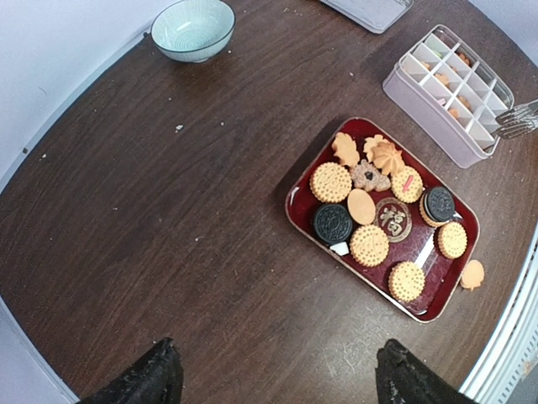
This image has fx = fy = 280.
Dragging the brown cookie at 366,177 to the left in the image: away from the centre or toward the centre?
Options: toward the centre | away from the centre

toward the centre

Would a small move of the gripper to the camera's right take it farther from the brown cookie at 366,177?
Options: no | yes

no

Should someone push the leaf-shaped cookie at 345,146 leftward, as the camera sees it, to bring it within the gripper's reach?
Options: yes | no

yes

